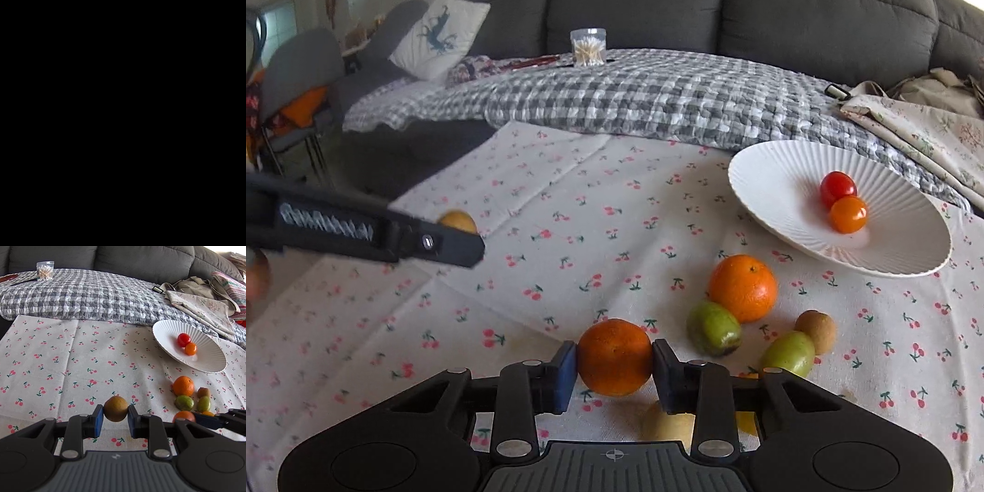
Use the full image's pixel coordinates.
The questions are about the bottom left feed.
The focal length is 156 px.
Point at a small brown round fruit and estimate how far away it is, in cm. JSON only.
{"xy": [115, 408], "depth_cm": 14.3}
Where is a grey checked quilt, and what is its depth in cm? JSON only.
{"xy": [80, 293], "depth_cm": 41.3}
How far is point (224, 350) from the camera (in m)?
0.446
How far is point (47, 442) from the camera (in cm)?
7.1
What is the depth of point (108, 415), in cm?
14.5
